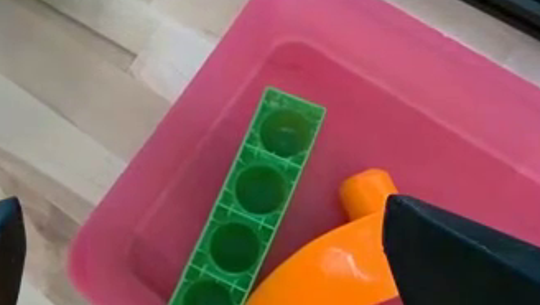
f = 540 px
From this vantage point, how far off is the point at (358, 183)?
27.6 cm
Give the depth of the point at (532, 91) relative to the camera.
28.4 cm
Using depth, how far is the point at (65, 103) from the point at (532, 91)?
24.9 cm
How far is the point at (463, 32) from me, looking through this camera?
32.3 cm
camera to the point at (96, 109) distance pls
30.7 cm
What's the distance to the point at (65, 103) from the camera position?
30.7 cm
